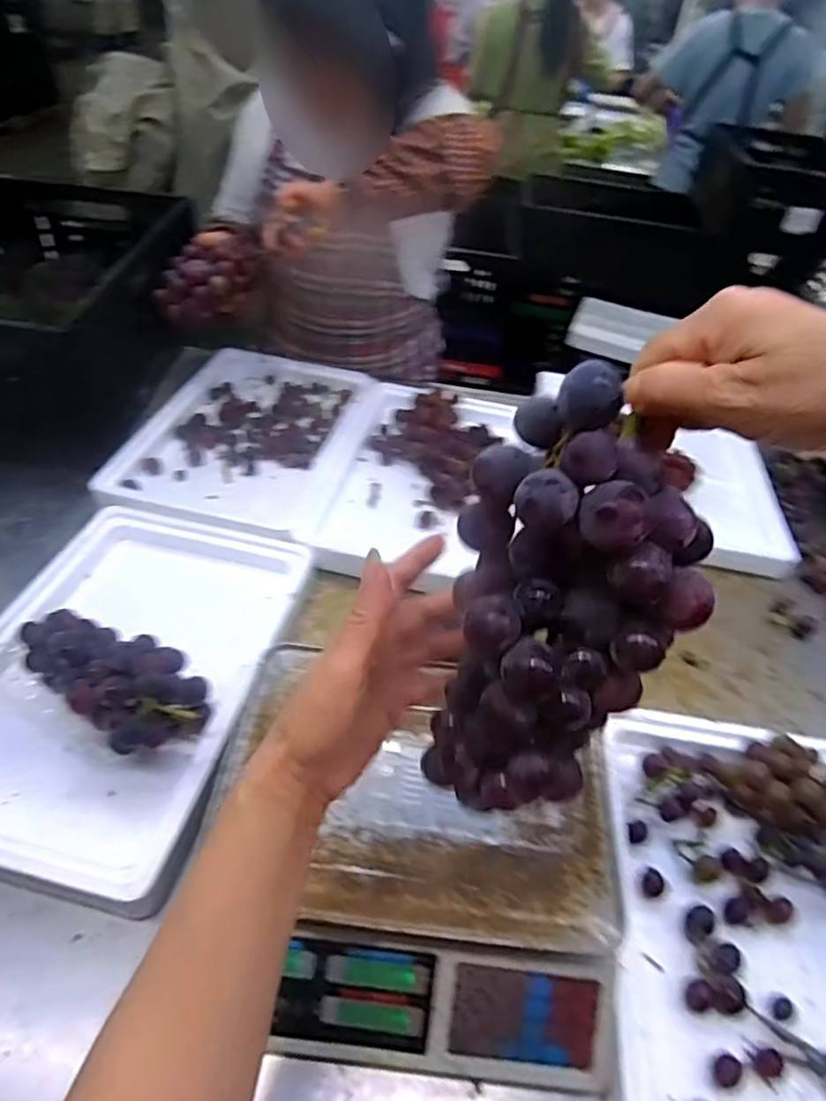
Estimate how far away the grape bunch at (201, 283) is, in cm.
100.3
